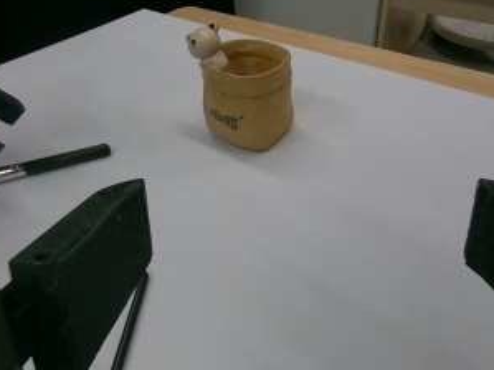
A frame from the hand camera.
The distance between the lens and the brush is 317 millimetres.
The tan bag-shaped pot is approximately 75 millimetres in width.
